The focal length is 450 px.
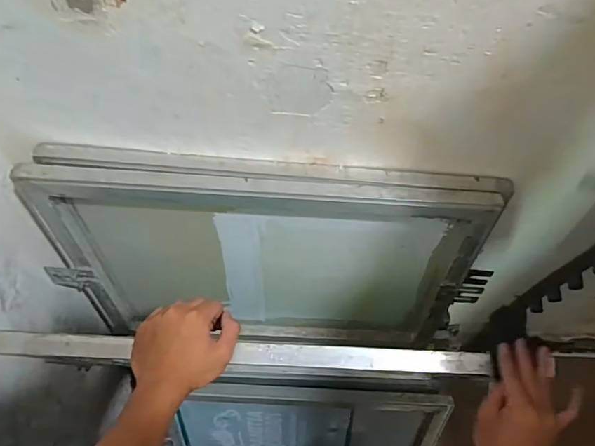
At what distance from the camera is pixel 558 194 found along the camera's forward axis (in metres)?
0.66

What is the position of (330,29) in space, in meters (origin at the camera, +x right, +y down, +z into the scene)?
(0.035, -0.189, 0.451)

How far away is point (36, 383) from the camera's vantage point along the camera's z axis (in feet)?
2.47

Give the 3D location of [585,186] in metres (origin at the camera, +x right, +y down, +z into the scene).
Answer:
(0.433, -0.056, 0.636)

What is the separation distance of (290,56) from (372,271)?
17.59 inches

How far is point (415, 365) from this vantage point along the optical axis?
20.24 inches

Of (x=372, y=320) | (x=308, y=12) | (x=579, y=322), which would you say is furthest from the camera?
(x=579, y=322)

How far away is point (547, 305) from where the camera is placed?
4.164 ft

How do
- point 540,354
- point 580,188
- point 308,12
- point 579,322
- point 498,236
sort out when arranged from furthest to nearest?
point 579,322 > point 498,236 > point 580,188 > point 540,354 > point 308,12

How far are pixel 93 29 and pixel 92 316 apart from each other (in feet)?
2.05

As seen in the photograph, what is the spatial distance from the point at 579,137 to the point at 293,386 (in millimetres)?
737

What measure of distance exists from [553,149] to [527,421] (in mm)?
347

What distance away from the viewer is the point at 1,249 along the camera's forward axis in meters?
0.69

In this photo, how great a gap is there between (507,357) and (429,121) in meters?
0.30

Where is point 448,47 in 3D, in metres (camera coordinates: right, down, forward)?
(0.156, -0.180, 0.458)

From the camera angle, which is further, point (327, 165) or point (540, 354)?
point (327, 165)

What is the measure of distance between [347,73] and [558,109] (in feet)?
0.83

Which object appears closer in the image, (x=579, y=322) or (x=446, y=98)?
(x=446, y=98)

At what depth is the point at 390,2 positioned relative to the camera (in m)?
0.42

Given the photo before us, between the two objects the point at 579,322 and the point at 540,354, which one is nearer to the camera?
the point at 540,354

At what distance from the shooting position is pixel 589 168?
0.60m

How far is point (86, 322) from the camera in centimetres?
92.5

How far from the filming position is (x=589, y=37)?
0.43 metres
